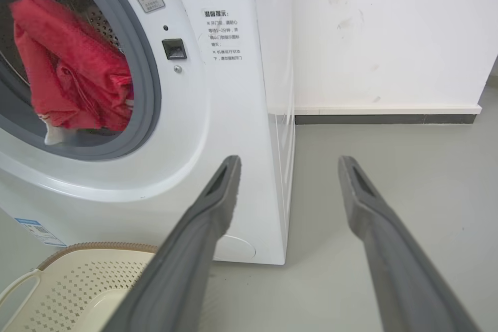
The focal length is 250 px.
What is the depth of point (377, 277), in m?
0.072
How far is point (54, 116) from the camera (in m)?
0.325
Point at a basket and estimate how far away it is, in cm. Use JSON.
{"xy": [87, 275], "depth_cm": 48.6}
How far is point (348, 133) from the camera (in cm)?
94.3
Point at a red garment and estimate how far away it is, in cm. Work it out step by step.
Location: (78, 72)
Edges: (25, 67), (110, 44)
Size in the image = √((110 − 25)² + (67 − 44)²) = 88 px
Real size ≈ 10.2 cm
Distance = focal length × real size ÷ size in the image = 250 × 10.2 ÷ 88 = 29.0 cm
